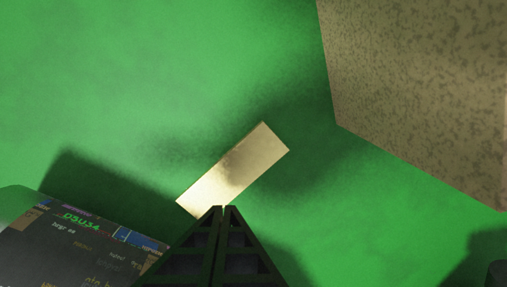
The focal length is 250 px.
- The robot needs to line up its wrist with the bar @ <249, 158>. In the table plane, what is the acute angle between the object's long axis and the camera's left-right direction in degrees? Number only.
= 42
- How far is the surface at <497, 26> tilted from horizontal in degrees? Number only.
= 90
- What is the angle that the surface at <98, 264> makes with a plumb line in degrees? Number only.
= 16
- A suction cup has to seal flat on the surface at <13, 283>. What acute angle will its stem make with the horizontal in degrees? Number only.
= 43
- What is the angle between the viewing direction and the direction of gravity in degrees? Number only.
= 17
